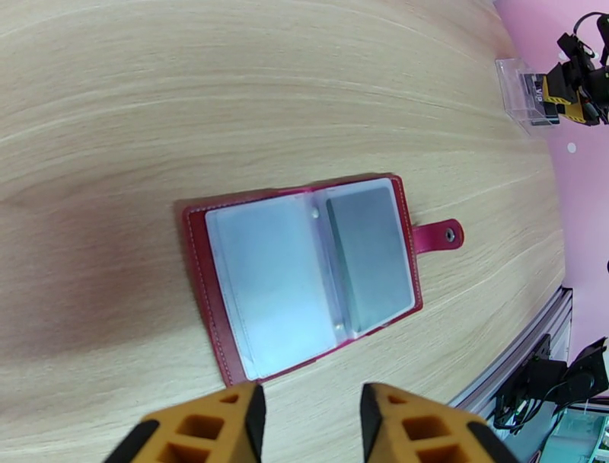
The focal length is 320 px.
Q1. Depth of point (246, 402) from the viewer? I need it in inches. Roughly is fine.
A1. 3 inches

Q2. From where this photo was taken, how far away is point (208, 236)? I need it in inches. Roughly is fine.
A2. 6 inches

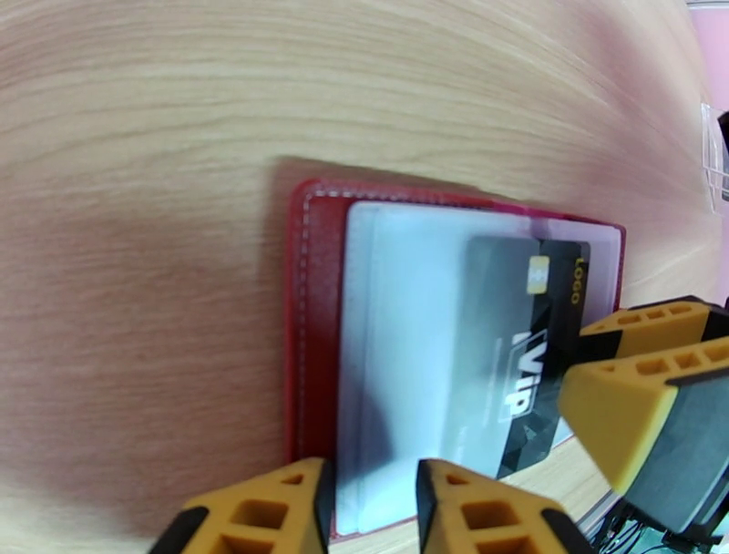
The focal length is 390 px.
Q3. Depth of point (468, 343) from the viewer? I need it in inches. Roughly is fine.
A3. 4 inches

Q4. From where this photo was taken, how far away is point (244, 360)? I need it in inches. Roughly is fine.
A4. 3 inches

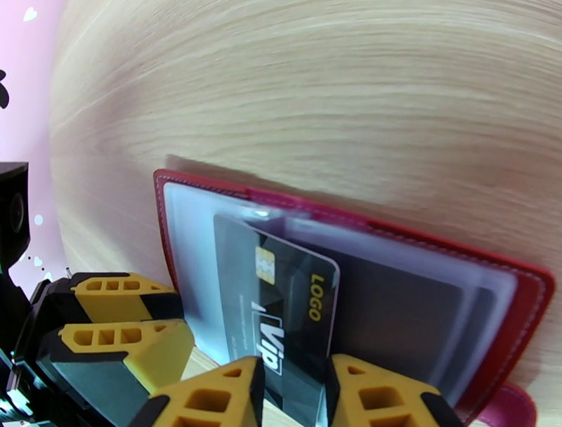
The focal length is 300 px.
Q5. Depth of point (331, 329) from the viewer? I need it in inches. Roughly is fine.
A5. 3 inches

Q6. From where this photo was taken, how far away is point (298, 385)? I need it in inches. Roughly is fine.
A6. 4 inches

